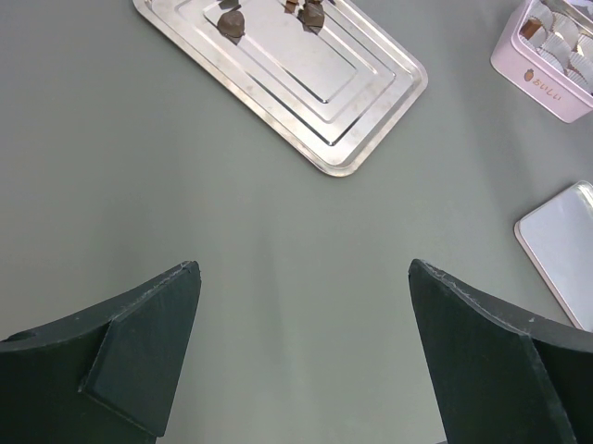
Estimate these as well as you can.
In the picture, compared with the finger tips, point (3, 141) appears higher.
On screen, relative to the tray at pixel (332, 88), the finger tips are lower.
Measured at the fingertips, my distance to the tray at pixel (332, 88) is 38.8 cm.
